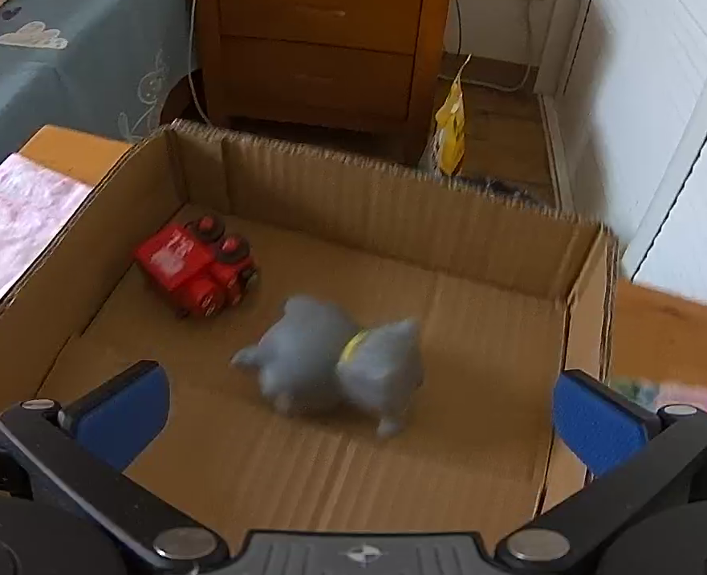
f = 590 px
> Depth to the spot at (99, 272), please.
Maybe 11.7 inches.
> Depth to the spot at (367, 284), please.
Maybe 12.9 inches.
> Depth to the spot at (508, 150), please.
Maybe 51.9 inches.
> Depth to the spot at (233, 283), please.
Maybe 11.6 inches.
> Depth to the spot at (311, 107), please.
Maybe 45.5 inches.
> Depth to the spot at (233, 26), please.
Maybe 40.4 inches.
